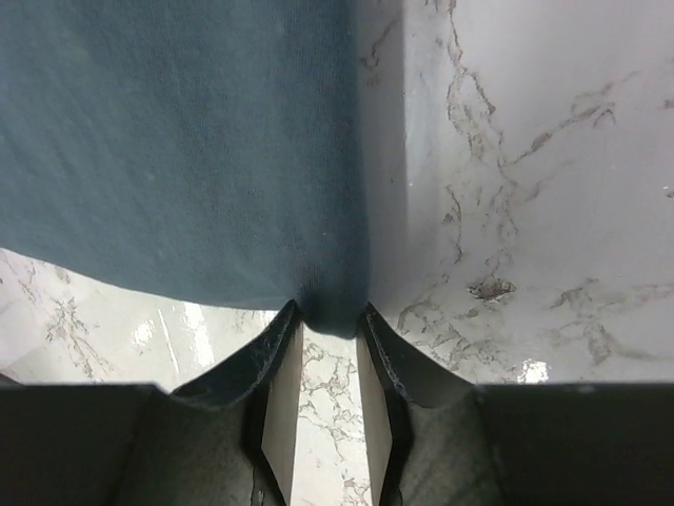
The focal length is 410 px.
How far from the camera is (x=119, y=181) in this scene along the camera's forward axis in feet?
0.535

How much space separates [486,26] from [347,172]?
51mm

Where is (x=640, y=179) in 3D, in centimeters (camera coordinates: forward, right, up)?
(9.5, 7.1, 1.7)

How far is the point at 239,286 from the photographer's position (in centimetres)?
16.7

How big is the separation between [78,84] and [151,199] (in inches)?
1.85

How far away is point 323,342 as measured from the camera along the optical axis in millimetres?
170

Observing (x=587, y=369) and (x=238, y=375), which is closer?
(x=238, y=375)

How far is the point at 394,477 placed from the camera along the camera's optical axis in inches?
2.59

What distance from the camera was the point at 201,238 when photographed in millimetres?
161

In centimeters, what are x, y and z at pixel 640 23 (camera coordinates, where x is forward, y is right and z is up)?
(8.3, 6.2, 4.7)

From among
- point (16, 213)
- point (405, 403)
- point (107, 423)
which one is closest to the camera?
point (107, 423)

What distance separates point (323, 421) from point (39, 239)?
6.52 inches

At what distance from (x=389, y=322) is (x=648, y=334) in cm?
7.6

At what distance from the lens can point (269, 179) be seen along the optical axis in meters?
0.135

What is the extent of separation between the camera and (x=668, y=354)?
0.110 metres

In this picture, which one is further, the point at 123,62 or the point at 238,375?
the point at 123,62

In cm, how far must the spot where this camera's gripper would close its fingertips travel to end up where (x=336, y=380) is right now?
4.3

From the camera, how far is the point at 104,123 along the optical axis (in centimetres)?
15.2

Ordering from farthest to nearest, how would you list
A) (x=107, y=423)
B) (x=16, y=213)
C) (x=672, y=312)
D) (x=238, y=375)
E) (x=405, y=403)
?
(x=16, y=213) > (x=672, y=312) > (x=238, y=375) > (x=405, y=403) > (x=107, y=423)

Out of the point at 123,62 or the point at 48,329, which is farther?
the point at 48,329

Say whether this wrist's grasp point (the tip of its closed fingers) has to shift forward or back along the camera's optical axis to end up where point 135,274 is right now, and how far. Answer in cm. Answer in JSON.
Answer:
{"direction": "forward", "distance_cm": 4.0}

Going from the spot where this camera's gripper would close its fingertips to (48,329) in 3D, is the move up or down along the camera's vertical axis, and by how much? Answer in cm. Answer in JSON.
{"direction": "down", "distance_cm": 3.4}

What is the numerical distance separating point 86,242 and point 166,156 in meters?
0.073

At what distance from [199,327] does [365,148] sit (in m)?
0.133

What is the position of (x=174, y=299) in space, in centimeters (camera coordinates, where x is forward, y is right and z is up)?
(20.5, -8.0, -2.3)

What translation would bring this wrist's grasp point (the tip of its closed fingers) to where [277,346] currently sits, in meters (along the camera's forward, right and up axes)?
(-0.049, -0.012, -0.002)

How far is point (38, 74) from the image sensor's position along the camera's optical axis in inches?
5.98
